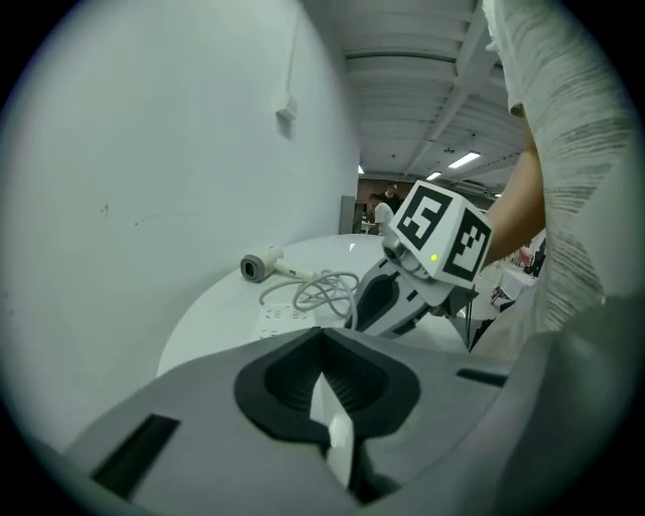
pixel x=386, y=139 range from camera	124 inches
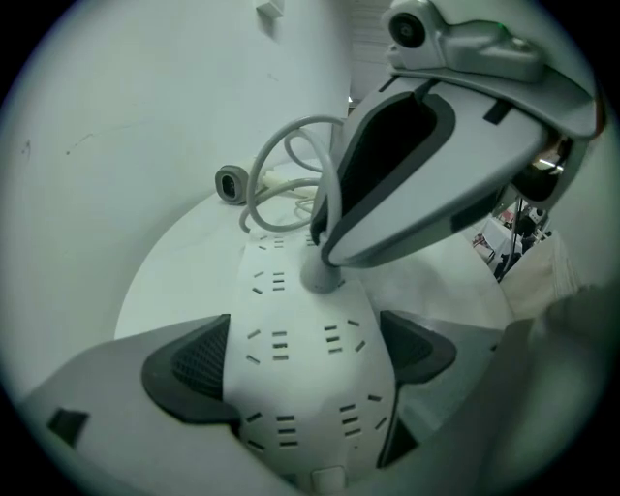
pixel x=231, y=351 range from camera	3 inches
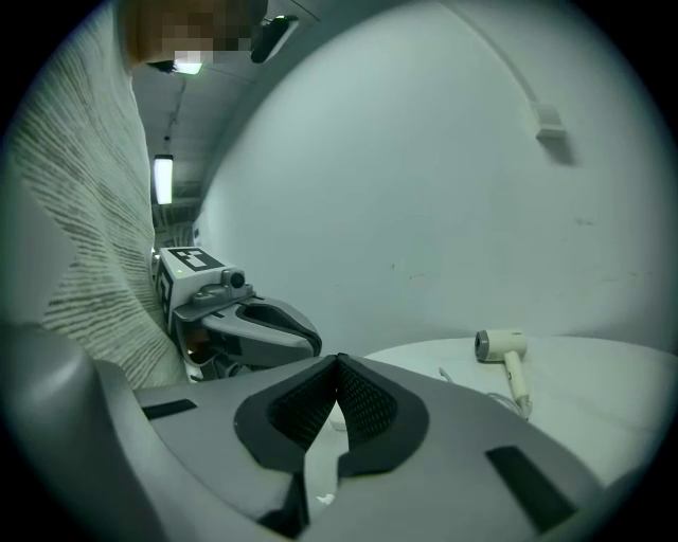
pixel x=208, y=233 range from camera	65 inches
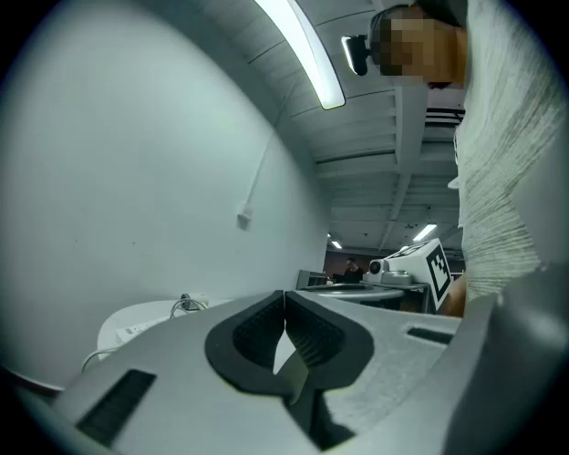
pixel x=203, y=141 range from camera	24 inches
